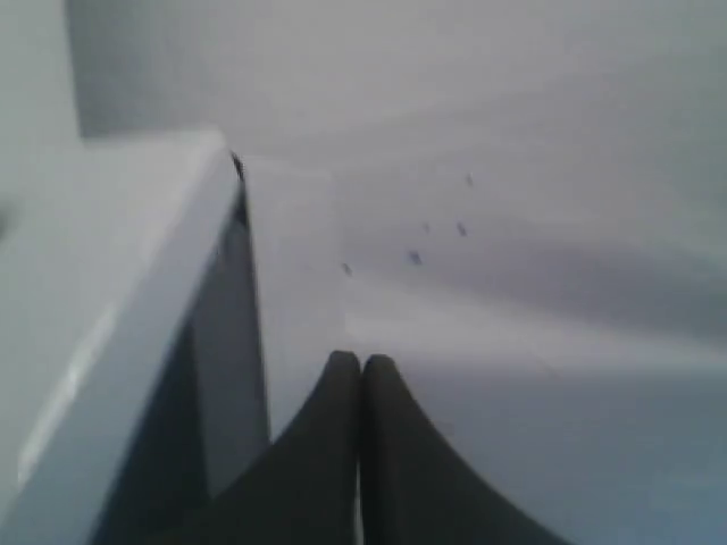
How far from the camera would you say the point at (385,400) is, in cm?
9.4 cm.
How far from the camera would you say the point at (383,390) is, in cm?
9.8 cm.
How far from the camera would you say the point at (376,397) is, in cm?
9.5 cm.
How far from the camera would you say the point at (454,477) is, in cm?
7.4 cm.
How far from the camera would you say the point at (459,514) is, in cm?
6.4 cm.
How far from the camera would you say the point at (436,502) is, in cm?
6.7 cm.
